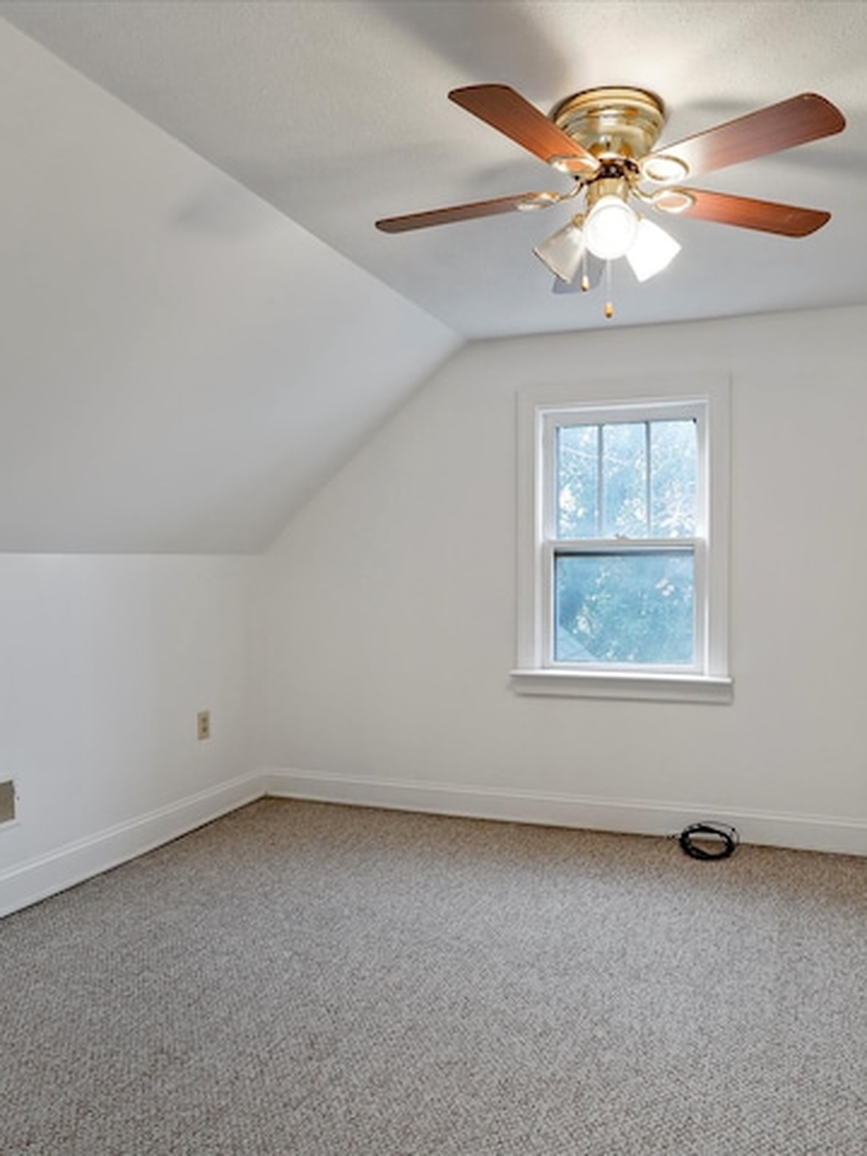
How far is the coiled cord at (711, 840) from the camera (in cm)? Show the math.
Opposite edges: (677, 842), (738, 842)
Physical size ≈ 24.4 cm
Size in the image = 738 - 677 = 61 px
Focal length ≈ 870 px
Depth = focal length × physical size / size in the image = 870 × 24.4 / 61 = 348.0 cm
